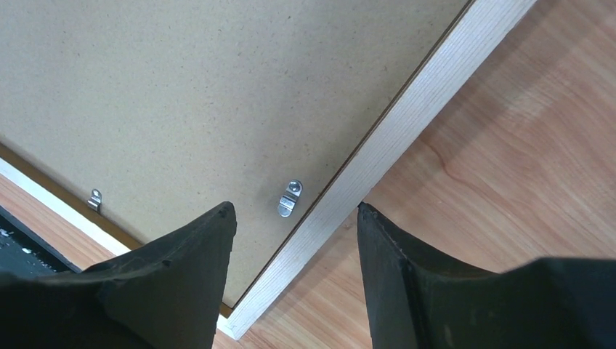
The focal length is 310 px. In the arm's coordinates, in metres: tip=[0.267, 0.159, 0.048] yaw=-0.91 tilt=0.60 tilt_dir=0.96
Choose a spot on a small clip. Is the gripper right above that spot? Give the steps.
Small clip: pixel (289, 198)
Going straight down, the gripper lands at: (302, 194)
Gap right in the picture: about -0.009 m
Gap up in the picture: about -0.003 m
Picture right, in the arm's axes = (cos(yaw), sin(yaw)) = (cos(-0.91), sin(-0.91)) = (0.614, -0.790)
Picture up, in the arm's axes = (-sin(yaw), cos(yaw)) = (0.790, 0.614)
Move = gap right * picture right + gap up * picture up = -0.009 * (0.614, -0.790) + (-0.003) * (0.790, 0.614) = (-0.008, 0.005) m
Goal = tip + move = (0.267, 0.159) + (-0.008, 0.005) = (0.259, 0.164) m
Length of the move = sqrt((-0.008)^2 + 0.005^2) = 0.009 m
Lined up (within 0.02 m)? 0.009 < 0.02, so yes
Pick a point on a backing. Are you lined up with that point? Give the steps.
Backing: pixel (181, 94)
Going straight down, the gripper lands at: (302, 194)
Gap right in the picture: about -0.068 m
Gap up in the picture: about 0.053 m
Picture right, in the arm's axes = (cos(yaw), sin(yaw)) = (cos(-0.91), sin(-0.91)) = (0.614, -0.790)
Picture up, in the arm's axes = (-sin(yaw), cos(yaw)) = (0.790, 0.614)
Move = gap right * picture right + gap up * picture up = -0.068 * (0.614, -0.790) + 0.053 * (0.790, 0.614) = (0.000, 0.086) m
Goal = tip + move = (0.267, 0.159) + (0.000, 0.086) = (0.267, 0.245) m
Length of the move = sqrt(0.000^2 + 0.086^2) = 0.086 m
Lined up (within 0.02 m)? 0.086 >= 0.02, so no
